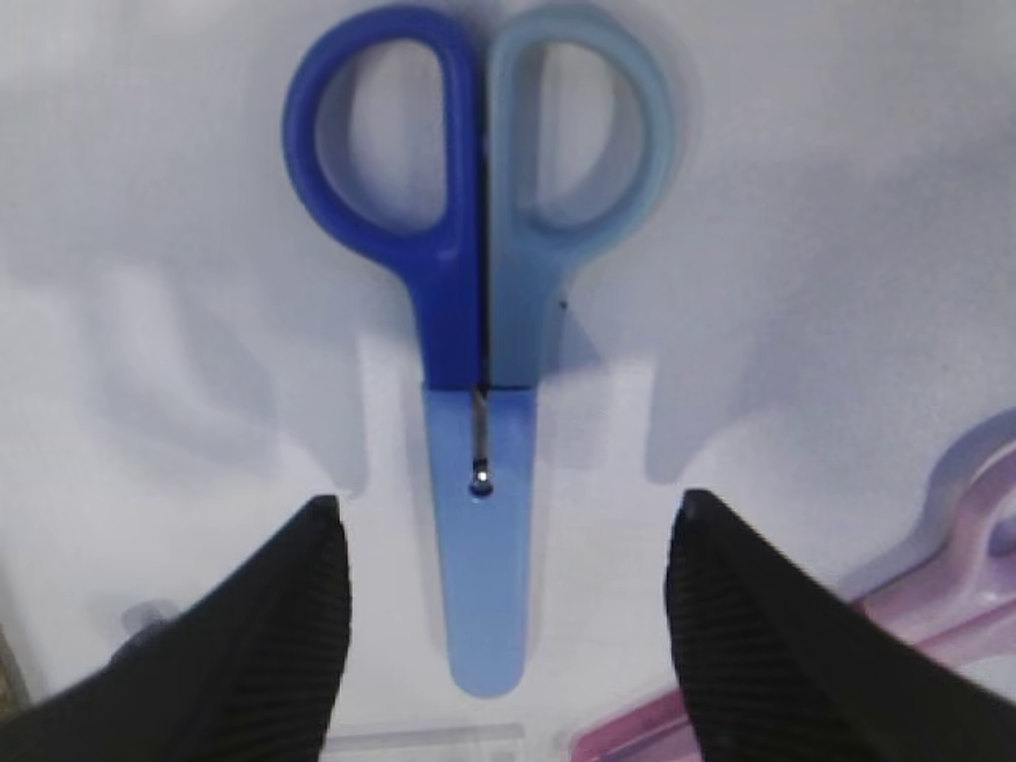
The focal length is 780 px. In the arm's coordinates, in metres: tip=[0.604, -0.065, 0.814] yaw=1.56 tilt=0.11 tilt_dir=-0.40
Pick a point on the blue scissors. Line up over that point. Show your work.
Blue scissors: pixel (484, 397)
Going straight down, the gripper lands at: (505, 476)
Offset right in the image ≈ -0.003 m
Offset up in the image ≈ 0.015 m
Image right, in the arm's axes = (cos(yaw), sin(yaw)) = (cos(1.56), sin(1.56)) = (0.011, 1.000)
Image up, in the arm's axes = (-sin(yaw), cos(yaw)) = (-1.000, 0.011)
Move = offset right × image right + offset up × image up = -0.003 × (0.011, 1.000) + 0.015 × (-1.000, 0.011) = (-0.015, -0.003) m
New position = tip + move = (0.604, -0.065) + (-0.015, -0.003) = (0.589, -0.068) m
Distance to move = √((-0.015)² + (-0.003)²) = 0.015 m
Already lined up (within 0.02 m)? 0.015 < 0.02, so yes
